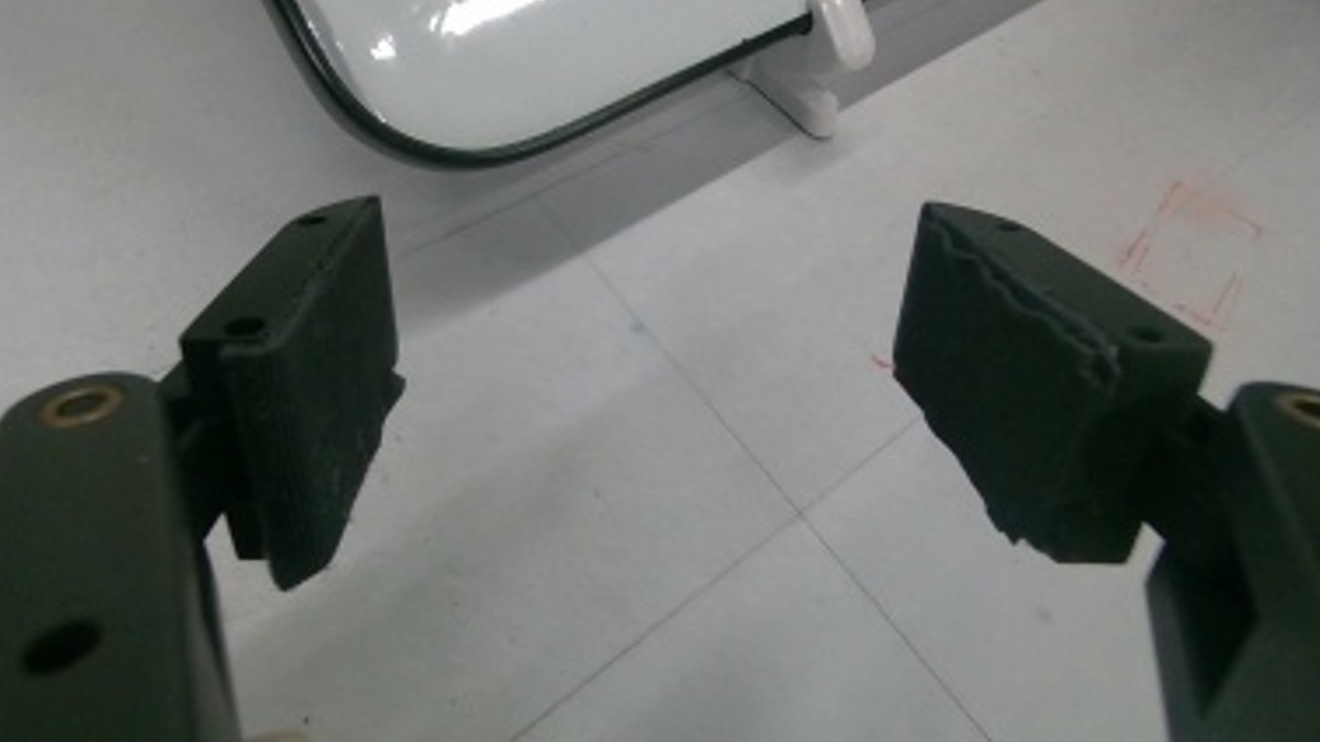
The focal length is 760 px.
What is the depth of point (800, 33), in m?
0.174
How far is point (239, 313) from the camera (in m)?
0.077
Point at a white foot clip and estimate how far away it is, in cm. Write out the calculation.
Pixel: (789, 71)
Opposite edges: (778, 105), (865, 14)
Size in the image = sqrt((865 - 778)**2 + (105 - 14)**2) = 126 px
True size ~ 3.1 cm
Distance = focal length * true size / size in the image = 760 * 3.1 / 126 = 18.7 cm
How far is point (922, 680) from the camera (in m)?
0.131
